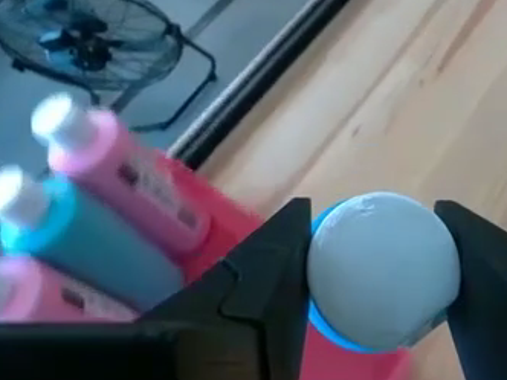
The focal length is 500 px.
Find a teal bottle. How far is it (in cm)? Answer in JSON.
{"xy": [60, 229], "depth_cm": 27.1}
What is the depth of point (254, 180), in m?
0.423
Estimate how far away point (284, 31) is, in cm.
50.1
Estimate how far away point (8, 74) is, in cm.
223.9
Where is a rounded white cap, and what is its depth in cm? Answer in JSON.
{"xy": [12, 199], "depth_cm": 25.6}
